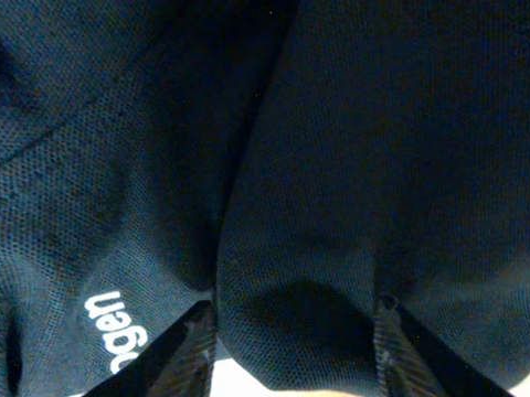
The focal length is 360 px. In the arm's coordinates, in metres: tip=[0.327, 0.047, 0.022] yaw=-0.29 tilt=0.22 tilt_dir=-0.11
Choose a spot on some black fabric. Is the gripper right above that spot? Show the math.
Black fabric: at (279, 158)
Going straight down, the gripper lands at: (286, 309)
Gap right in the image ~ 0.001 m
Gap up in the image ~ 0.041 m
Image right, in the arm's axes = (cos(yaw), sin(yaw)) = (cos(-0.29), sin(-0.29)) = (0.958, -0.286)
Image up, in the arm's axes = (-sin(yaw), cos(yaw)) = (0.286, 0.958)
Move = gap right * image right + gap up * image up = 0.001 * (0.958, -0.286) + 0.041 * (0.286, 0.958) = (0.013, 0.039) m
New position = tip + move = (0.327, 0.047) + (0.013, 0.039) = (0.340, 0.086) m
Length of the move = sqrt(0.013**2 + 0.039**2) = 0.041 m
Lined up (within 0.02 m)? 0.041 >= 0.02, so no
